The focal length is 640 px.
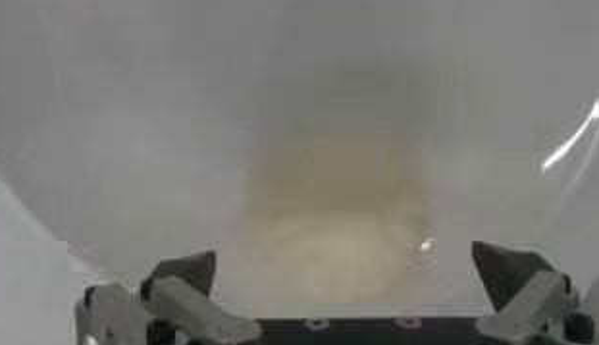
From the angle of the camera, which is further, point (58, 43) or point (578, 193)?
point (578, 193)

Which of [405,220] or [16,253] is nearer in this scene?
[16,253]

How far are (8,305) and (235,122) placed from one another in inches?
4.70

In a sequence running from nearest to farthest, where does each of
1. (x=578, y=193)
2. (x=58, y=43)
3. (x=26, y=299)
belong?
(x=58, y=43) → (x=26, y=299) → (x=578, y=193)

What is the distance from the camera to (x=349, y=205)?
0.297m

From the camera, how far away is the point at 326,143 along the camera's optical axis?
29.0 cm

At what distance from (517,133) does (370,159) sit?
3.07 inches

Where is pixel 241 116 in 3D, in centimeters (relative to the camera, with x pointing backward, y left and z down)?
(-27.8, 2.5, -2.5)

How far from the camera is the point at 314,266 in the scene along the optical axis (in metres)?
0.293

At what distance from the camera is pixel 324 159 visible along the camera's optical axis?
291 millimetres

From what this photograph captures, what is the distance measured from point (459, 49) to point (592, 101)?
0.082m

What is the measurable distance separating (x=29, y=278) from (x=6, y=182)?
1.72 inches

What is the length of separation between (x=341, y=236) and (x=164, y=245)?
0.264 feet

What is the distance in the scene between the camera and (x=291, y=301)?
29.0cm

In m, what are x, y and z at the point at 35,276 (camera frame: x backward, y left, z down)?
(-0.270, 0.109, 0.042)

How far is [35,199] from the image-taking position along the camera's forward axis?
0.251m

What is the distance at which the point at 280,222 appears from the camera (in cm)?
28.8

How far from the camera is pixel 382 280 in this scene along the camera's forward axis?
30.3 centimetres

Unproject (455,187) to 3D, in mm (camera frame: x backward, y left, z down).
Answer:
(-310, -76, 7)

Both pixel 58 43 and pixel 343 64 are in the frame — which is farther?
pixel 343 64

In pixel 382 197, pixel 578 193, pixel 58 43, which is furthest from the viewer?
pixel 578 193

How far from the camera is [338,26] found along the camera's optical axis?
0.922 feet
